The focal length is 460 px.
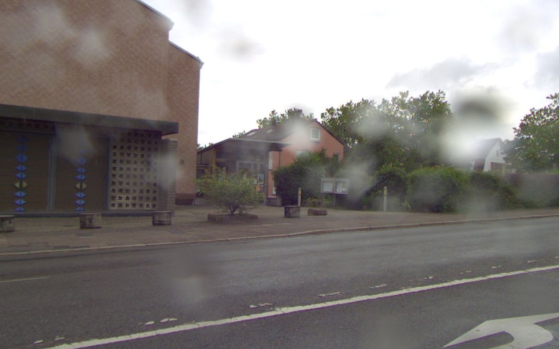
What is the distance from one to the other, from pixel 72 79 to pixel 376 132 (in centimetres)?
3630

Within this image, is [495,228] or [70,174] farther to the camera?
[70,174]

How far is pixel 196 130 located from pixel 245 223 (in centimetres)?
1527

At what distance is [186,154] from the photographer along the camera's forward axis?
28.1m

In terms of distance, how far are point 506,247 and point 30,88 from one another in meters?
20.5

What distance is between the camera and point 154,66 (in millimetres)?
24411

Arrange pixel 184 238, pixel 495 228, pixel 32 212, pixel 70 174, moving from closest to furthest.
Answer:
pixel 184 238 < pixel 495 228 < pixel 32 212 < pixel 70 174

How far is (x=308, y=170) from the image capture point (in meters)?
29.5

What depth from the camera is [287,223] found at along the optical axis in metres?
14.7

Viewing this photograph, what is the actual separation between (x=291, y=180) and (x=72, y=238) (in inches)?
785

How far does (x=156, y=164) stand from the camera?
67.9 ft

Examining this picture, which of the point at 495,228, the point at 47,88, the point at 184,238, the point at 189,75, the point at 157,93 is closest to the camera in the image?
the point at 184,238

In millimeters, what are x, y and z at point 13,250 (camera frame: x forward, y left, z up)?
(9506, 5577, -1543)

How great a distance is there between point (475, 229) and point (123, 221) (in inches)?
419

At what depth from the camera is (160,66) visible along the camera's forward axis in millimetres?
24574

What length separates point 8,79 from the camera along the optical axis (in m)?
20.5

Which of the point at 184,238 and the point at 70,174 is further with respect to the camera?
the point at 70,174

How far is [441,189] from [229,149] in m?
13.7

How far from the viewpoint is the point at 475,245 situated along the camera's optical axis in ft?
32.5

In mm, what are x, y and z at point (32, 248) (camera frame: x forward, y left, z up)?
(9727, 5296, -1529)

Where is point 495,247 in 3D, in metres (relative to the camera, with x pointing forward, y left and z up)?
(9.75, -4.50, -1.46)

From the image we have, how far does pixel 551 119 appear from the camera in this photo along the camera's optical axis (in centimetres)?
4990

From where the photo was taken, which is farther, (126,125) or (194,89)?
(194,89)
